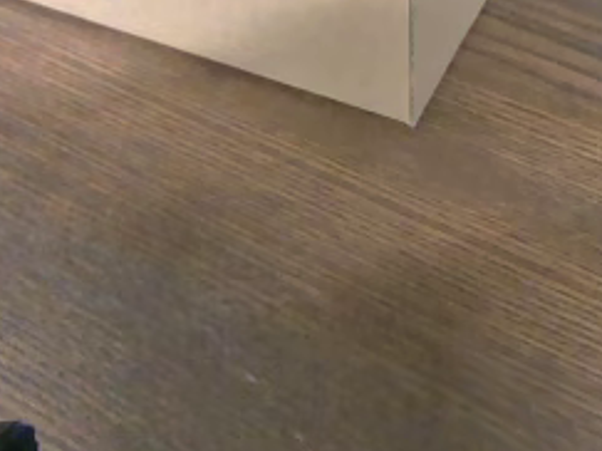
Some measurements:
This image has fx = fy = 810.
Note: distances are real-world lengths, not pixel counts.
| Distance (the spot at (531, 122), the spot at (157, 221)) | 119 mm |
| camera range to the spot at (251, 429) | 210 mm |
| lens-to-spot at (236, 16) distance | 255 mm |
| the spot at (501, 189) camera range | 237 mm |
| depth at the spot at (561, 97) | 253 mm |
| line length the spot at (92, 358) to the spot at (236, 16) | 110 mm |
